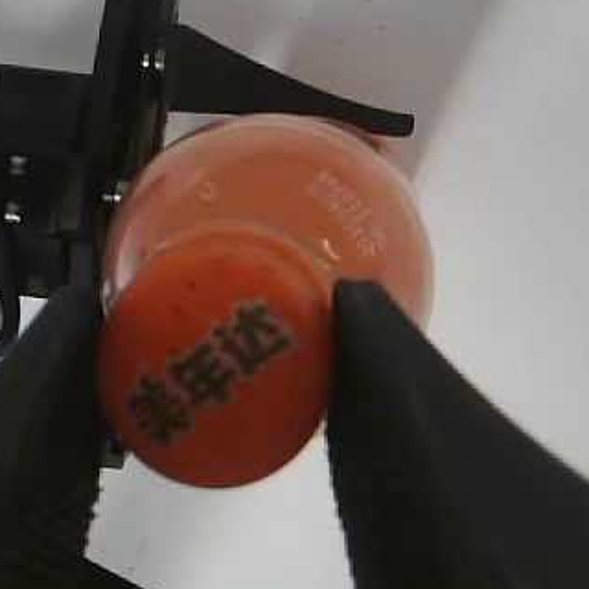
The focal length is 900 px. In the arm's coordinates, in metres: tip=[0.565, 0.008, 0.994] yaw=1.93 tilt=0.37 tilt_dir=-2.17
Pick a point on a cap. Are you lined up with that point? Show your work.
Cap: at (216, 381)
Going straight down, the gripper lands at: (220, 352)
Offset right in the picture ≈ 0.001 m
Offset up in the picture ≈ 0.001 m
Picture right, in the arm's axes = (cos(yaw), sin(yaw)) = (cos(1.93), sin(1.93)) = (-0.352, 0.936)
Picture up, in the arm's axes = (-sin(yaw), cos(yaw)) = (-0.936, -0.352)
Move = offset right · picture right + offset up · picture up = 0.001 · (-0.352, 0.936) + 0.001 · (-0.936, -0.352) = (-0.001, 0.001) m
Goal = tip + move = (0.565, 0.008) + (-0.001, 0.001) = (0.564, 0.009) m
Length of the move = √((-0.001)² + 0.001²) = 0.001 m
Lined up (within 0.02 m)? 0.001 < 0.02, so yes
